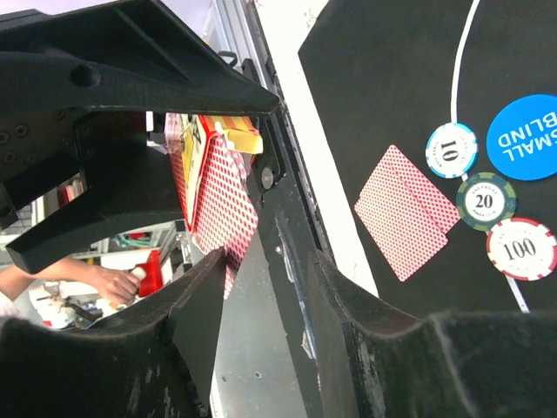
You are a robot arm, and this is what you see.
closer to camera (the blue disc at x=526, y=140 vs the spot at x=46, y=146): The spot at x=46, y=146
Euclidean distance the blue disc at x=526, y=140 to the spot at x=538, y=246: 0.065 meters
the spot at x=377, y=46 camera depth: 0.302 meters
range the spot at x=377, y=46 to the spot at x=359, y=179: 0.121 meters
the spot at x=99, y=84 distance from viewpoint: 0.124 meters
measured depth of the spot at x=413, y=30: 0.270 meters
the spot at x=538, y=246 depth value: 0.204 meters
